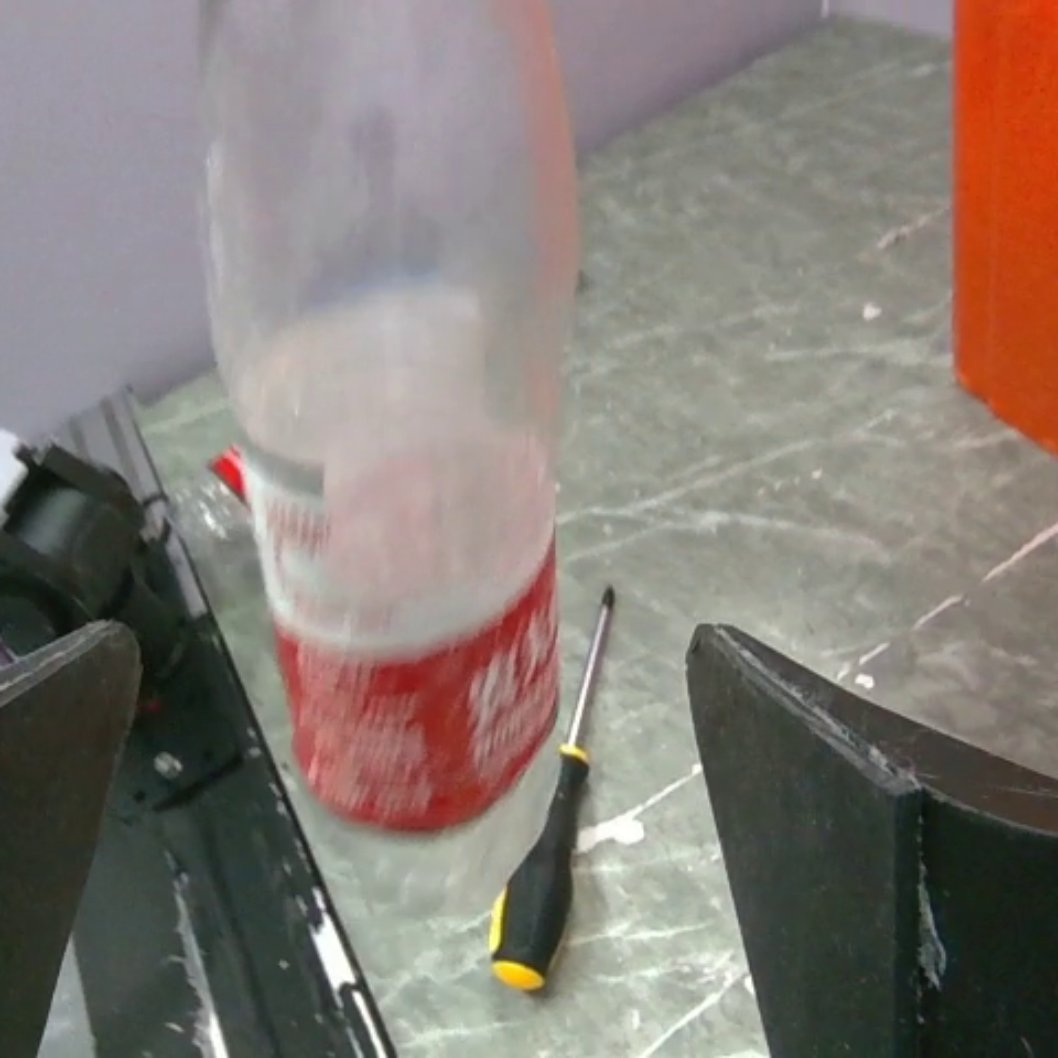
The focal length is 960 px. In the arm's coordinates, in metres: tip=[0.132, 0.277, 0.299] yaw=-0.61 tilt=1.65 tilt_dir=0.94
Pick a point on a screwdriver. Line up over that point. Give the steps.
Screwdriver: at (538, 893)
Going straight down, the gripper lands at: (412, 644)
Offset right in the picture ~ -0.041 m, after correcting for the viewing angle (in raw pixels, the point is right of the landing spot)
Offset up in the picture ~ 0.071 m, after correcting for the viewing angle (in raw pixels, the point is below the landing spot)
Picture right, in the arm's axes = (cos(yaw), sin(yaw)) = (cos(-0.61), sin(-0.61)) = (0.820, -0.573)
Picture up, in the arm's axes = (-sin(yaw), cos(yaw)) = (0.573, 0.820)
Move = offset right * picture right + offset up * picture up = -0.041 * (0.820, -0.573) + 0.071 * (0.573, 0.820) = (0.007, 0.082) m
New position = tip + move = (0.132, 0.277) + (0.007, 0.082) = (0.139, 0.359) m
Distance to move = sqrt(0.007**2 + 0.082**2) = 0.082 m
Already lined up (within 0.02 m)? 0.082 >= 0.02, so no
